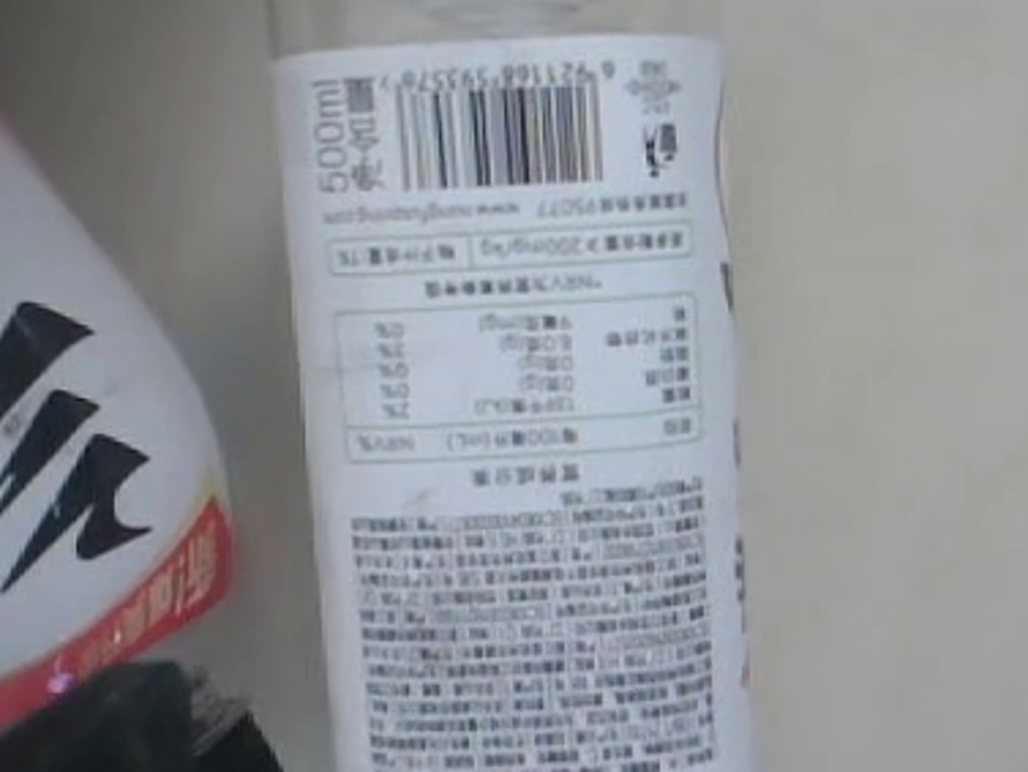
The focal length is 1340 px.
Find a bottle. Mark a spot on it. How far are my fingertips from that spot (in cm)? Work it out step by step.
Where the fingertips would meet: at (668, 767), depth ≈ 12.0 cm
Bottle: at (519, 440), depth ≈ 17.2 cm
Ahead = object depth − fingertip depth = 17.2 − 12.0 = 5.2 cm
Right of the fingertips ≈ -1.8 cm
Down from the fingertips ≈ -2.8 cm
Total distance = √(ahead² + right² + down²) = √(5.2² + (-1.8)² + (-2.8)²) = 6.2 cm
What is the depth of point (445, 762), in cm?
17.8
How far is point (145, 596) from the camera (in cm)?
18.7
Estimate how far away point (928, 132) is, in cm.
22.9
